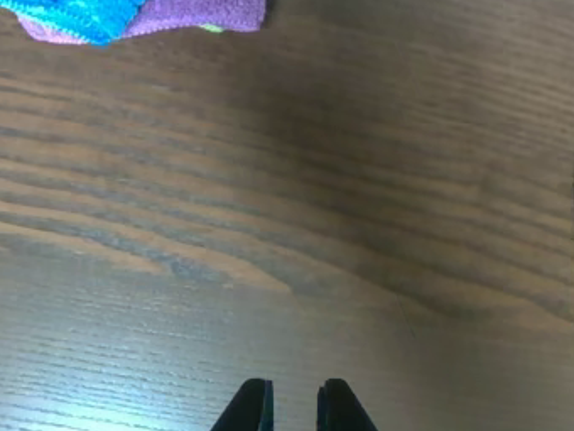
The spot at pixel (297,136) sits 11.0 inches from the camera.
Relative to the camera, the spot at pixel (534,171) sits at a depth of 11.7 inches.
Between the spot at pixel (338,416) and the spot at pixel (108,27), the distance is 7.5 inches.
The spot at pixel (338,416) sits 3.0 inches from the camera.
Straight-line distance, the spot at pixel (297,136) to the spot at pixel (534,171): 5.2 inches.
